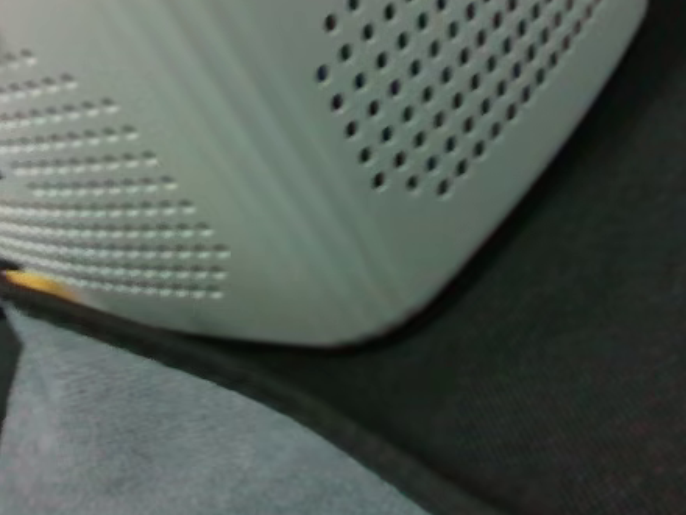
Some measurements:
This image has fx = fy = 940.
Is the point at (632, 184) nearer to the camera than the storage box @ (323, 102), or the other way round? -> storage box @ (323, 102)
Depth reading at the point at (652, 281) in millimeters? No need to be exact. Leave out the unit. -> 290
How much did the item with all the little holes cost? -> Can't tell from the photo.
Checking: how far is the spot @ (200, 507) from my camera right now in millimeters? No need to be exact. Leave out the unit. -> 306
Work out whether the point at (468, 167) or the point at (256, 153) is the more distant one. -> point at (468, 167)
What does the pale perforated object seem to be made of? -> It looks like it's made of smooth, molded plastic.
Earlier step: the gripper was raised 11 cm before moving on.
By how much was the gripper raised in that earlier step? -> 11 cm
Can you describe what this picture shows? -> A blurry, tilted close-up shows a pale grey object with rows of small holes against a dark, fabric-like surface, with a lighter grey area at the lower left and a bit of yellow at the left edge.
